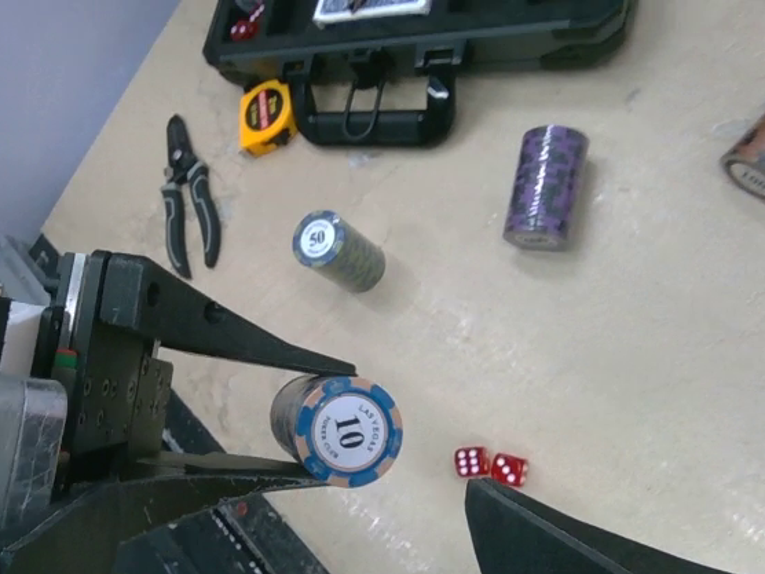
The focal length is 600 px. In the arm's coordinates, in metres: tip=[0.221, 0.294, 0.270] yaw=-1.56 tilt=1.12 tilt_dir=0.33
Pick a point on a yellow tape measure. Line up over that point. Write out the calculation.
Yellow tape measure: at (266, 103)
Going straight down, the gripper lands at: (526, 501)
Offset right in the picture ≈ -0.171 m
Offset up in the picture ≈ 0.332 m
Picture right, in the arm's axes = (cos(yaw), sin(yaw)) = (cos(-1.56), sin(-1.56)) = (0.011, -1.000)
Picture up, in the arm's axes = (-sin(yaw), cos(yaw)) = (1.000, 0.011)
Move = offset right × picture right + offset up × picture up = -0.171 × (0.011, -1.000) + 0.332 × (1.000, 0.011) = (0.330, 0.175) m
Goal = tip + move = (0.221, 0.294) + (0.330, 0.175) = (0.551, 0.469) m
Distance to move = √(0.330² + 0.175²) = 0.374 m
Lined up before moving (within 0.02 m)? 0.374 ≥ 0.02, so no
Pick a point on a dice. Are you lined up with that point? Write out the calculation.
Dice: at (509, 467)
Going straight down, the gripper lands at: (526, 501)
Offset right in the picture ≈ -0.004 m
Offset up in the picture ≈ 0.020 m
Picture right, in the arm's axes = (cos(yaw), sin(yaw)) = (cos(-1.56), sin(-1.56)) = (0.011, -1.000)
Picture up, in the arm's axes = (-sin(yaw), cos(yaw)) = (1.000, 0.011)
Move = offset right × picture right + offset up × picture up = -0.004 × (0.011, -1.000) + 0.020 × (1.000, 0.011) = (0.020, 0.004) m
Goal = tip + move = (0.221, 0.294) + (0.020, 0.004) = (0.241, 0.298) m
Distance to move = √(0.020² + 0.004²) = 0.02040 m
Lined up (within 0.02 m)? 0.02040 ≥ 0.02, so no
